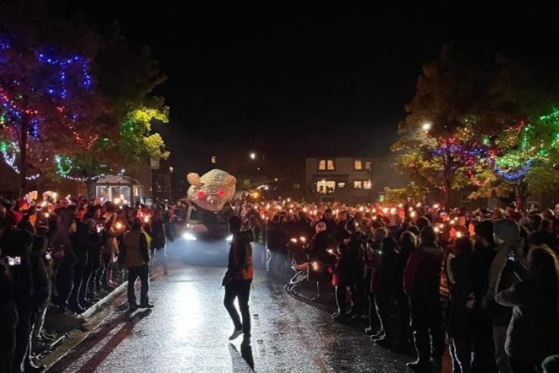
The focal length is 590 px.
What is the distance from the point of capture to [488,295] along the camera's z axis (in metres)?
5.77

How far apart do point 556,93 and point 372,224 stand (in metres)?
10.6

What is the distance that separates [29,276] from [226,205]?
774 inches

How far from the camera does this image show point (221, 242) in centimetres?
2133

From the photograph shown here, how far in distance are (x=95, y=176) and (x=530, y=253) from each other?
2993cm

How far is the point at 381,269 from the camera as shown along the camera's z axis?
8.86 meters

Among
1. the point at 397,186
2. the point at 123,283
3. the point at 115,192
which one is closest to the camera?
the point at 123,283

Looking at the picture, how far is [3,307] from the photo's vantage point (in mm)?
5938

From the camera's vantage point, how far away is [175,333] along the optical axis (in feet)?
30.9

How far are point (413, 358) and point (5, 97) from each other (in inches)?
638

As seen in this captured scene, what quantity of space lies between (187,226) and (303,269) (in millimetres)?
8387

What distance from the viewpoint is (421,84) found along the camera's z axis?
29953 mm

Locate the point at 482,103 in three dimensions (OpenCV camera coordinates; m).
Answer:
(9.08, -3.72, 26.19)

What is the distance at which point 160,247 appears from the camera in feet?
57.5

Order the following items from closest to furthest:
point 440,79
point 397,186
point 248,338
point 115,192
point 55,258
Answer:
point 248,338
point 55,258
point 440,79
point 115,192
point 397,186

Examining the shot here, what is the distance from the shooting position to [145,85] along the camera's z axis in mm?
28812

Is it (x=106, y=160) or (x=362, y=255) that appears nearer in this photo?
(x=362, y=255)

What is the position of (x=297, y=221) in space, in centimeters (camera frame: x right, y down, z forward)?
(51, 100, 1695)

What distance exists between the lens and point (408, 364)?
7691 millimetres

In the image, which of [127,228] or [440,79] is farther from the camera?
[440,79]

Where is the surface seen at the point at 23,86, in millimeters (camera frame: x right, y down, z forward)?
(-8402, -3278, 19219)

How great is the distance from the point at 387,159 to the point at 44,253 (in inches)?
2359

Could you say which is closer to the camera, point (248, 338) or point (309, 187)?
point (248, 338)
